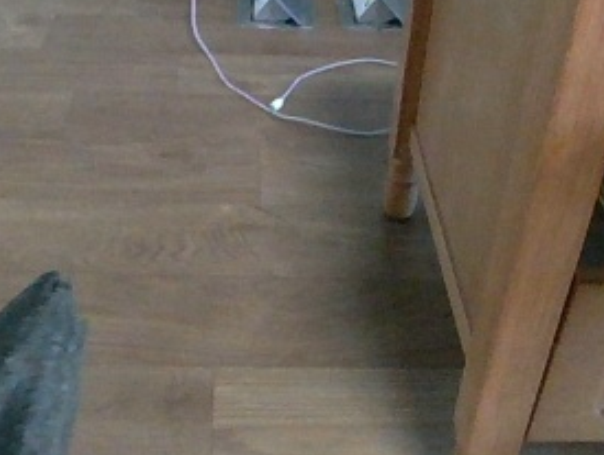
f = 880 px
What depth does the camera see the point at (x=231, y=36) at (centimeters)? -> 130.9 centimeters
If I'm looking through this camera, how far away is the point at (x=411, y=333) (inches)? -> 33.7 inches
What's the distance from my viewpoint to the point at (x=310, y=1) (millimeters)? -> 1419 millimeters
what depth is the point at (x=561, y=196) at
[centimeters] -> 47.0 centimeters
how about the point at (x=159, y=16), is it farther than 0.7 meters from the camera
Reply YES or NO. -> YES
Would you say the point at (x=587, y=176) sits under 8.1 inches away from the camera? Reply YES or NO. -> NO
